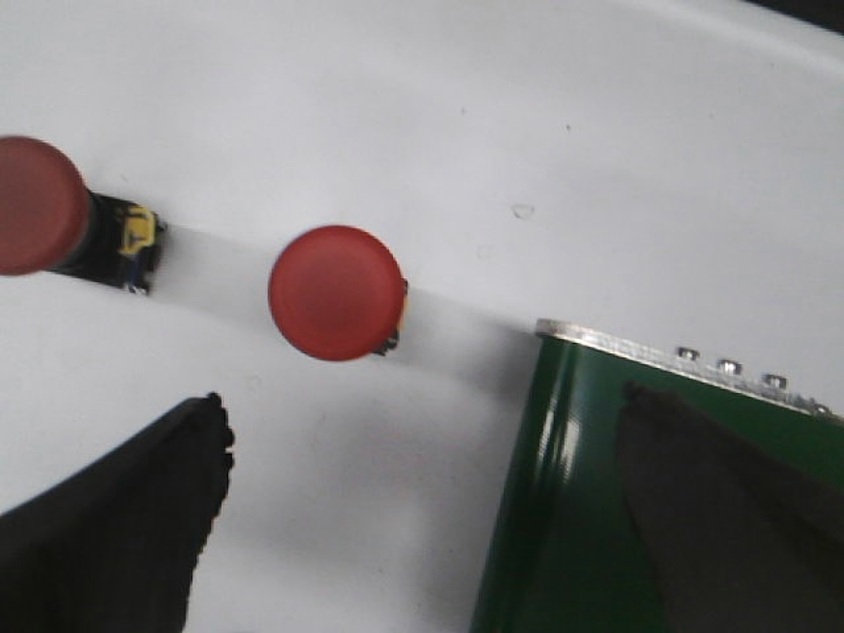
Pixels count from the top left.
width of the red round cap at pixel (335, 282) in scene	3.8 centimetres
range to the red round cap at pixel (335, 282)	18.5 centimetres
